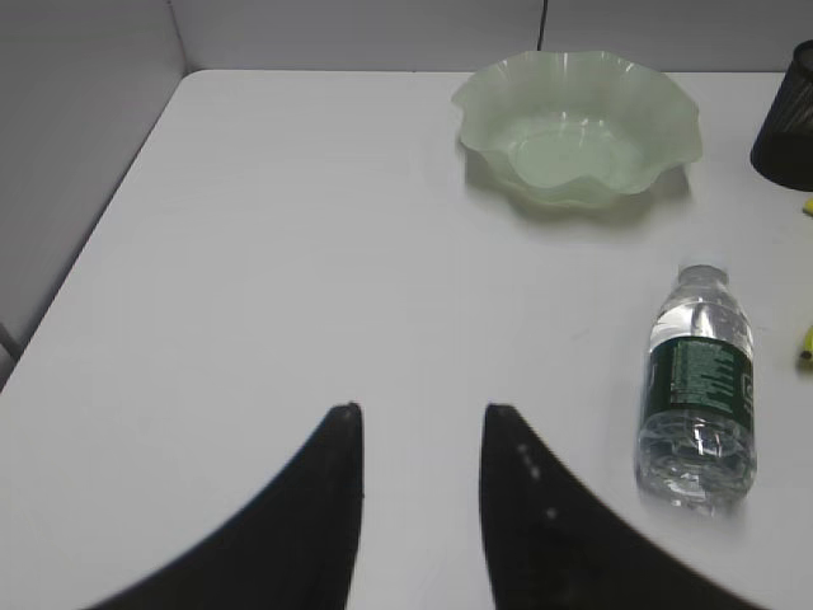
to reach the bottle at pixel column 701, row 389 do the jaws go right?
yes
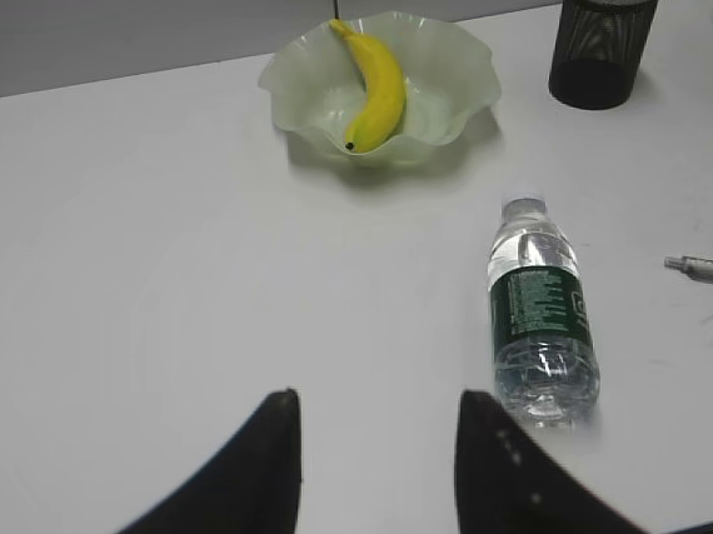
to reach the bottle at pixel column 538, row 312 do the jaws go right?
yes
